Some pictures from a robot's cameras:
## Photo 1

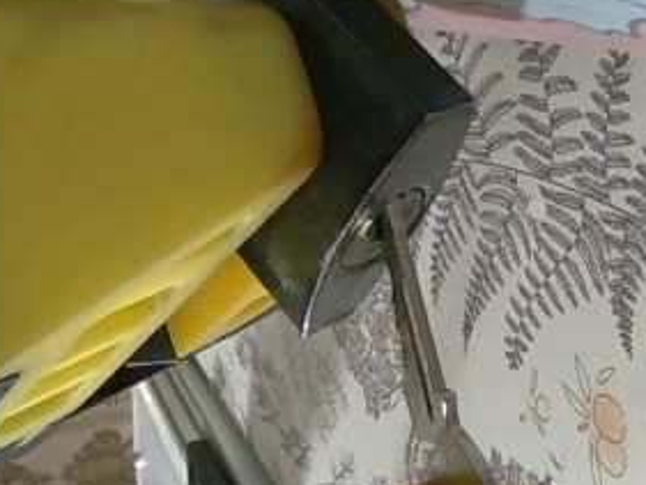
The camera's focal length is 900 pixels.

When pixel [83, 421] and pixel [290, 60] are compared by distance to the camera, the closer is pixel [290, 60].
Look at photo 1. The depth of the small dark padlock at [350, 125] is 3.1 in.
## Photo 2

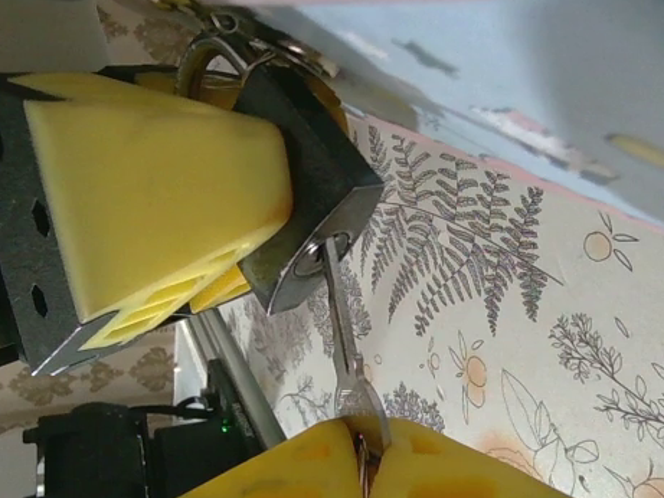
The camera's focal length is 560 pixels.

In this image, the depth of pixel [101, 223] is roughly 3.4 in.
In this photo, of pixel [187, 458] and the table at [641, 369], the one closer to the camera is the table at [641, 369].
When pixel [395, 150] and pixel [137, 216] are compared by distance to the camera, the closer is pixel [137, 216].
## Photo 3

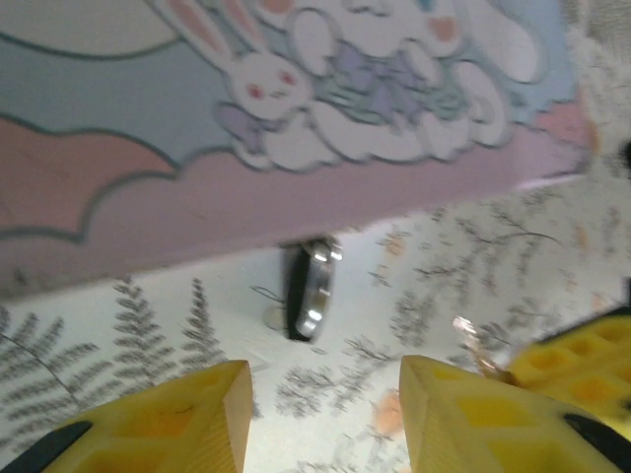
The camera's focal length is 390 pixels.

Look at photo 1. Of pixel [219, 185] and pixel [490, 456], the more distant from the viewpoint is pixel [490, 456].
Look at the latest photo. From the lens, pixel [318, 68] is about 2.6 in away.
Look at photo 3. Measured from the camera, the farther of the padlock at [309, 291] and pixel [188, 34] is the padlock at [309, 291].
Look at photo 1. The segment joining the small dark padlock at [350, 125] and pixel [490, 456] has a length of 6.7 in.
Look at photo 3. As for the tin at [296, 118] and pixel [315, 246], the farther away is pixel [315, 246].
